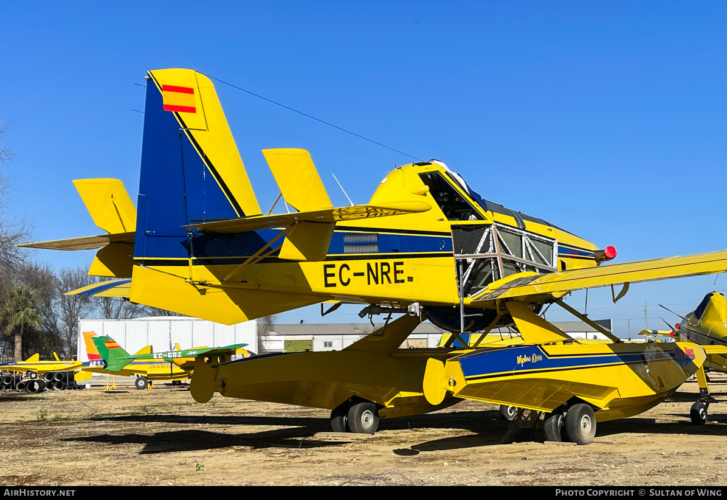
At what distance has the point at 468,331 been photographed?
1333 cm

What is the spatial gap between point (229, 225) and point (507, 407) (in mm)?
9028

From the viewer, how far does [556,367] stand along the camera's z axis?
10.4 m

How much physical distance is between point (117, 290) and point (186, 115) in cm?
424

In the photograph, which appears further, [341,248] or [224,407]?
[224,407]

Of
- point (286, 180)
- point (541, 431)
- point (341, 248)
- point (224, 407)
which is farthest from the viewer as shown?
point (224, 407)

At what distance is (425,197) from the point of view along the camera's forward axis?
12.1 metres

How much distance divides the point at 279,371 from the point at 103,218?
403cm

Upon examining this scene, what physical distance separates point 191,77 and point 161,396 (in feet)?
65.7

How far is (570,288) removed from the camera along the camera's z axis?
35.2 ft

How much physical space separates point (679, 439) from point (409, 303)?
530 centimetres

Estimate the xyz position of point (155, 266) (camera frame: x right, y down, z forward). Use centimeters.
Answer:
(-307, 25, 941)

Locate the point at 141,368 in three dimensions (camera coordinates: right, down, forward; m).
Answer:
(-10.97, 5.85, 31.66)

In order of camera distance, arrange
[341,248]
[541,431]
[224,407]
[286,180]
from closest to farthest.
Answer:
[286,180] → [341,248] → [541,431] → [224,407]

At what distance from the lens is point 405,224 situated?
441 inches

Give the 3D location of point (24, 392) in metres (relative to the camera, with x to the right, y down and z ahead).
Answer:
(-17.14, 7.18, 32.34)

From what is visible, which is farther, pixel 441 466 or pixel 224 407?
pixel 224 407

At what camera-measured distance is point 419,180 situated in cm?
1223

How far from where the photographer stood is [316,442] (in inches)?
454

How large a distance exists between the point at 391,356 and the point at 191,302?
4.90m

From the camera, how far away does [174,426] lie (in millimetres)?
14898

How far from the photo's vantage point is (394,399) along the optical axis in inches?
485

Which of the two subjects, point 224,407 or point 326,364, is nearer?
point 326,364
